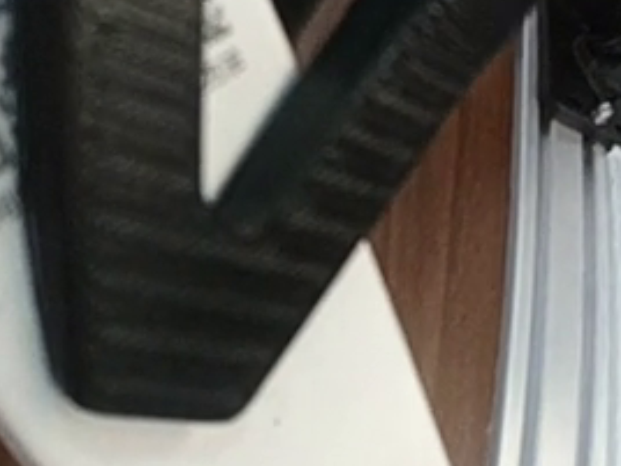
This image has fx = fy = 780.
Query: Quick one: depth of the spot at (395,124)? A rough figure will do.
Result: Approximately 2 in.
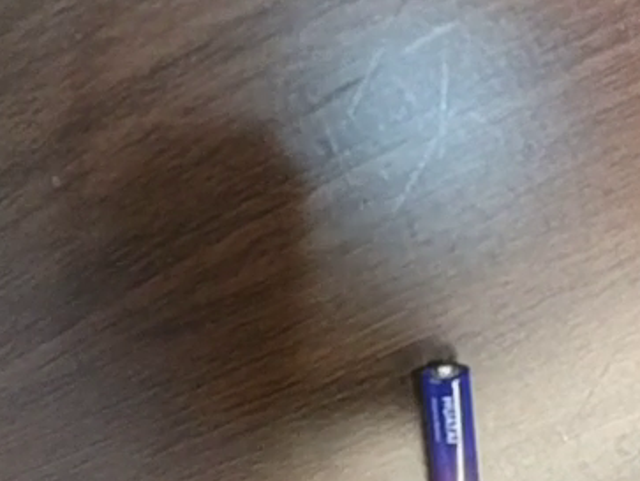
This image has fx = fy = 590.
Query: Quick one: depth of the spot at (189,229)? A rough figure will do.
Result: Approximately 5 in.
